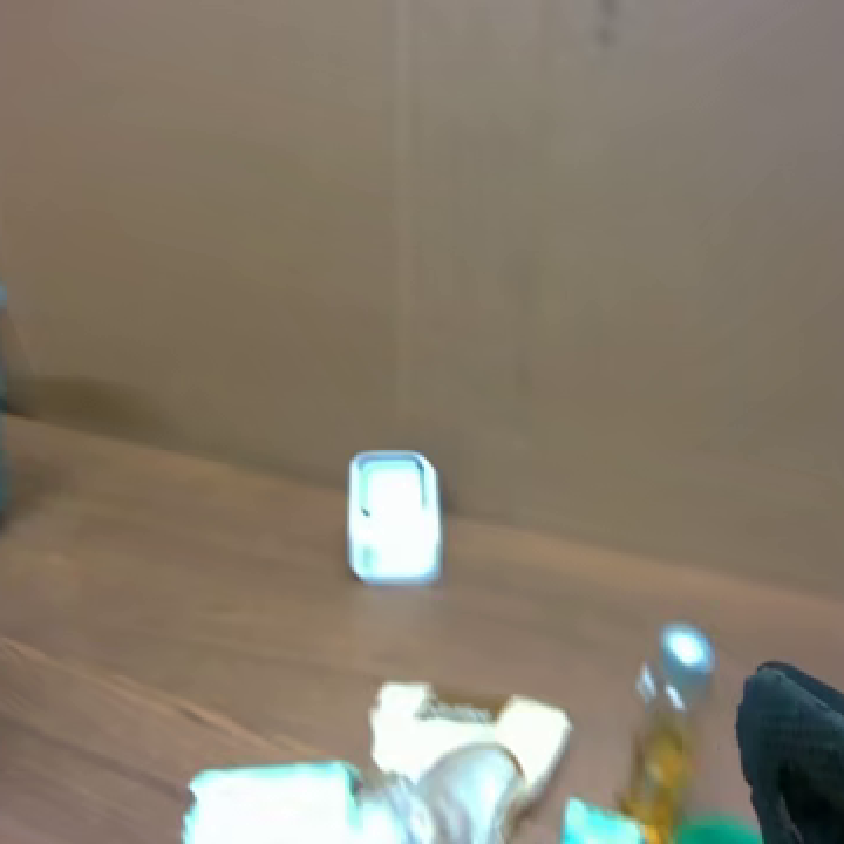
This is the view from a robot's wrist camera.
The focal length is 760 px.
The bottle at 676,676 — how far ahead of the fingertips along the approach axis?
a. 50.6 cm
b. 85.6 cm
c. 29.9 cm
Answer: c
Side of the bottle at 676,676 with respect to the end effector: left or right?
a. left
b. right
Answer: b
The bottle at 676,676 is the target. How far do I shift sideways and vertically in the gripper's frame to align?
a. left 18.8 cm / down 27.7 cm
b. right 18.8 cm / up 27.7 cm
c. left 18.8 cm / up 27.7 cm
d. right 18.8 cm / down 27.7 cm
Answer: d
